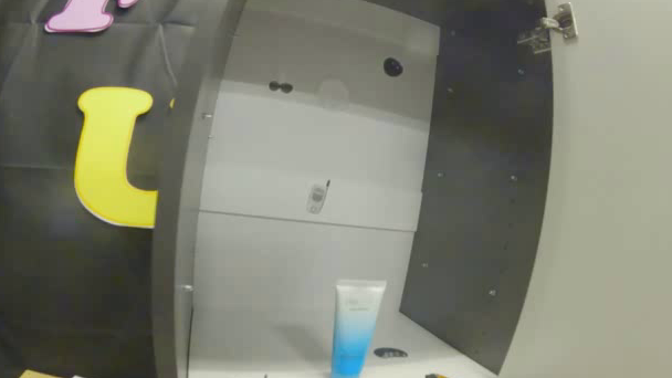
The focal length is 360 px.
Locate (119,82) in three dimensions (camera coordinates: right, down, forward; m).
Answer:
(-0.492, -0.289, 0.673)

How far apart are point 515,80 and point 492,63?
7.0cm

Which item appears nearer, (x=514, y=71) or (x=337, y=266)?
(x=514, y=71)

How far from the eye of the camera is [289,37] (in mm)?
572

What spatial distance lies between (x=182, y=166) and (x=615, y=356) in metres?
0.43

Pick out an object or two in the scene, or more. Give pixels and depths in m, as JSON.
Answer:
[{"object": "dark grey cabinet", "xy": [485, 182], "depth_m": 0.500}, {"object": "tube", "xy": [355, 334], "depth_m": 0.345}]

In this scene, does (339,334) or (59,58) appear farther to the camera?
(59,58)

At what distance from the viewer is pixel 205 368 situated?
339mm

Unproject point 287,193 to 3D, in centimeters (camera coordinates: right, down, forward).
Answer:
(-7.9, 0.9, 58.1)

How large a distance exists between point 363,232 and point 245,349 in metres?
0.31

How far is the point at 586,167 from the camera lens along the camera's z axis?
0.32 metres

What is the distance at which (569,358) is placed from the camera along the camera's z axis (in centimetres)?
28.2

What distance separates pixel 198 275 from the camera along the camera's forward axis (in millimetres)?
533

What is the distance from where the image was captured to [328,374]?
0.38 meters

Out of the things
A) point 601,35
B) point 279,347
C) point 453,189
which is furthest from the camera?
point 453,189

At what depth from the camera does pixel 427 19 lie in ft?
2.10

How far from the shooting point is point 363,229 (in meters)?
0.63

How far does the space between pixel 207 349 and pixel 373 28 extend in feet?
2.21
